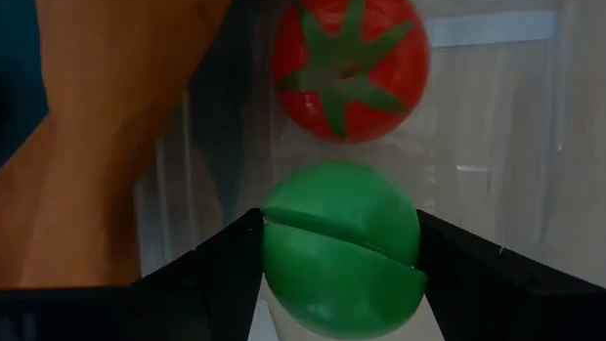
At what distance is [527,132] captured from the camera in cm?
13.8

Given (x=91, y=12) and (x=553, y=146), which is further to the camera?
(x=553, y=146)

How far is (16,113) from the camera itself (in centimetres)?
15.9

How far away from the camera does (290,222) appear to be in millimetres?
85

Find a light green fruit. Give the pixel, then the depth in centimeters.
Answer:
[342,249], 7.8 centimeters

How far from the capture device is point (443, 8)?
136 millimetres

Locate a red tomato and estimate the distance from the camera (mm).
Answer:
[350, 64], 95 mm

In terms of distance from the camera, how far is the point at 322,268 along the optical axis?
3.09 inches

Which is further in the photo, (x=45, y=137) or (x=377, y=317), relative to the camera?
(x=45, y=137)

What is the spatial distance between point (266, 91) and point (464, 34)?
0.299 ft

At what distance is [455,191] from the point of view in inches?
5.69

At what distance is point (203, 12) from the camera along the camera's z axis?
75 millimetres

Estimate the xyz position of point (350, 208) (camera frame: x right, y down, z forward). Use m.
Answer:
(0.012, 0.010, 0.082)

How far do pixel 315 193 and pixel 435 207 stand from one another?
85 millimetres

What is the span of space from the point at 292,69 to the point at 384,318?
3.00 inches

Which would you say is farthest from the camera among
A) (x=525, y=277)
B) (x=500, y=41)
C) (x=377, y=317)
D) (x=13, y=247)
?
(x=13, y=247)

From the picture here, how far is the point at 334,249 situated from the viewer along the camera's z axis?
7.8 cm

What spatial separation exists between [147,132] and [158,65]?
1.6 centimetres

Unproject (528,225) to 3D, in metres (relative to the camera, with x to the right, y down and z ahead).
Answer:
(0.104, 0.025, 0.143)
